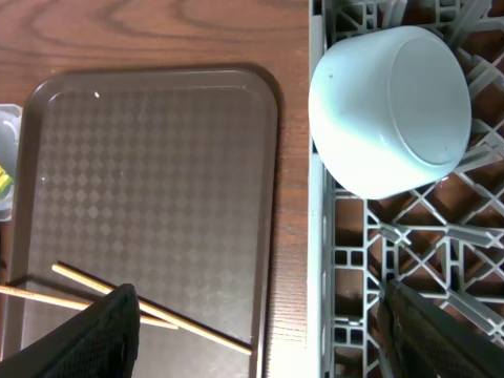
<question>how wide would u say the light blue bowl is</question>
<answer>I'd put it at 0.110 m.</answer>
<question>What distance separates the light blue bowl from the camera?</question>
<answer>The depth is 0.195 m.</answer>
